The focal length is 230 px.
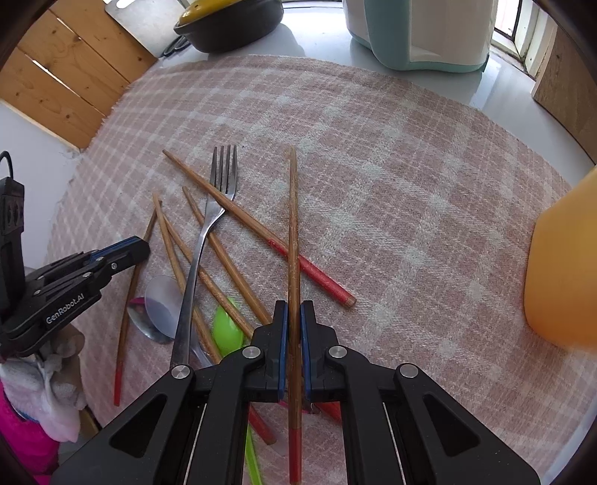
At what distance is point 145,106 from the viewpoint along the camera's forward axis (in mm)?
249

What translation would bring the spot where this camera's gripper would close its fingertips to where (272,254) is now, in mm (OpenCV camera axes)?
(-15, -33, 14)

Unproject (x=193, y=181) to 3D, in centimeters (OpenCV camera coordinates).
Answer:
(-8.5, -5.7, 17.6)

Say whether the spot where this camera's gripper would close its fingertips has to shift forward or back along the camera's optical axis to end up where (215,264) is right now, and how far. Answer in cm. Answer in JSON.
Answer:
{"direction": "forward", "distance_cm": 2.4}

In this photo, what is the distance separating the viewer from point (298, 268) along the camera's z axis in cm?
12.8

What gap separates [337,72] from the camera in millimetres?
165

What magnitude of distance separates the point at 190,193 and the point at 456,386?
0.240 m

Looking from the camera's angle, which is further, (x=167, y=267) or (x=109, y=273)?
(x=167, y=267)

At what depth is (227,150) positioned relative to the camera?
6.34 inches

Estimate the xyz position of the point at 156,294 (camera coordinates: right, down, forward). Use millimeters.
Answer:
(-108, 36, 155)

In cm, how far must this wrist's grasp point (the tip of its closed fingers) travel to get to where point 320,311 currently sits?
1.4

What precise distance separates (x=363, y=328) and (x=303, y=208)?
0.081 m

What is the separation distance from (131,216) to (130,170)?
0.071 m

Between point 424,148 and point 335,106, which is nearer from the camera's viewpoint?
point 424,148

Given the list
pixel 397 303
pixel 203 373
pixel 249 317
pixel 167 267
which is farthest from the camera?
pixel 167 267

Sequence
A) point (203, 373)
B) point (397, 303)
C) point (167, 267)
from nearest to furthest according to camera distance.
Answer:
point (203, 373)
point (397, 303)
point (167, 267)

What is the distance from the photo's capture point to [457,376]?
97mm

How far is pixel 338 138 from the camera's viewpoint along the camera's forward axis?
149mm

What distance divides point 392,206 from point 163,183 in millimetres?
197

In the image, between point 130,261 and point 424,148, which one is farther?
point 130,261

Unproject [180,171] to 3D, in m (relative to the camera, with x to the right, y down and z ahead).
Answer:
(-0.105, -0.071, 0.184)

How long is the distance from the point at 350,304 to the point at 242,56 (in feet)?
1.009

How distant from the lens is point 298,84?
0.565 feet

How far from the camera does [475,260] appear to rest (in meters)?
0.109

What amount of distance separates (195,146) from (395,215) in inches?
7.10

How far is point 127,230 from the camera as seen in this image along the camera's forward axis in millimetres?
191

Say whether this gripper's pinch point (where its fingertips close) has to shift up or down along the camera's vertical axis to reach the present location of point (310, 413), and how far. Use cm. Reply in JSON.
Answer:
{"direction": "down", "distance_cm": 6.6}
